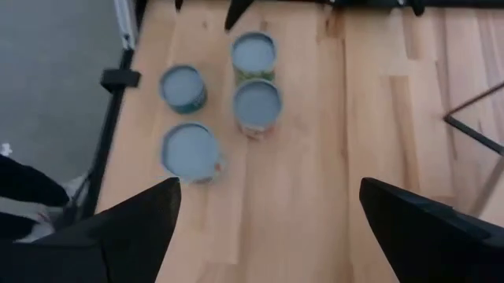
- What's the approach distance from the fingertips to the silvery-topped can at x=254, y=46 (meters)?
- 0.272 m
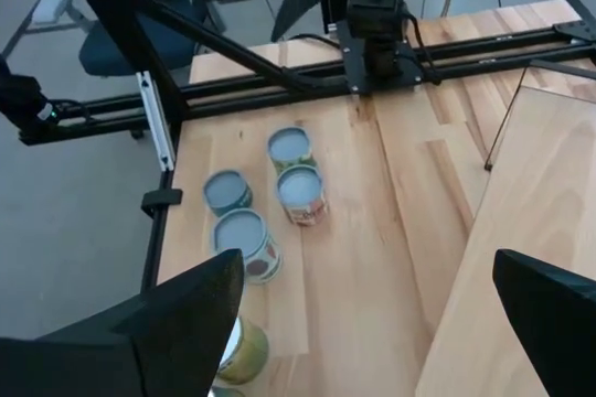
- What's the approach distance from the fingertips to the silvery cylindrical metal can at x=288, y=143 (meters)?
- 0.407 m
